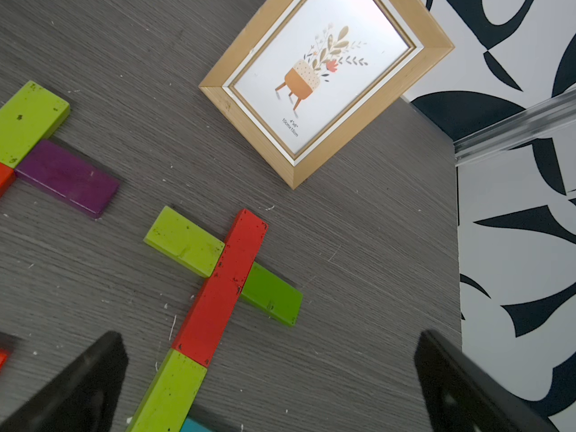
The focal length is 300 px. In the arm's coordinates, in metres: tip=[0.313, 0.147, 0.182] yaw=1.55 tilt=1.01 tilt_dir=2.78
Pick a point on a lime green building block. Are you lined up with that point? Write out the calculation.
Lime green building block: pixel (173, 236)
Where the gripper would land if it went straight down: (173, 337)
Error right in the image: about -0.012 m
Error up in the image: about 0.068 m
Image right, in the arm's axes = (cos(yaw), sin(yaw)) = (cos(1.55), sin(1.55)) = (0.021, 1.000)
Image up, in the arm's axes = (-sin(yaw), cos(yaw)) = (-1.000, 0.021)
Move = error right * image right + error up * image up = -0.012 * (0.021, 1.000) + 0.068 * (-1.000, 0.021) = (-0.068, -0.011) m
New position = tip + move = (0.313, 0.147) + (-0.068, -0.011) = (0.245, 0.136) m
Distance to move = sqrt((-0.068)^2 + (-0.011)^2) = 0.069 m
Lined up (within 0.02 m)? 0.069 >= 0.02, so no
